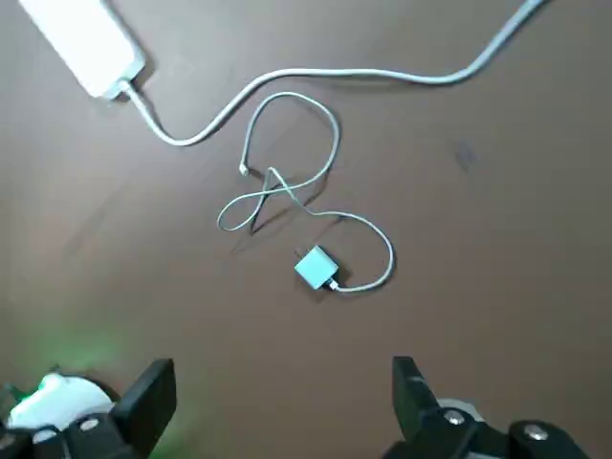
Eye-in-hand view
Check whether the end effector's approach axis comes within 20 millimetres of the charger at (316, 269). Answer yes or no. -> no
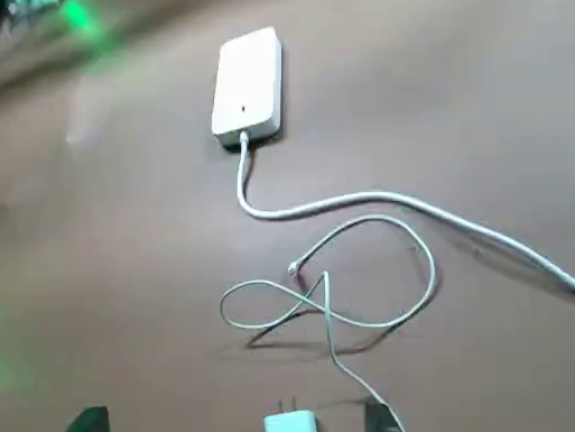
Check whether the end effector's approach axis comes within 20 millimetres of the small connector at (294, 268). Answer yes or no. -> no
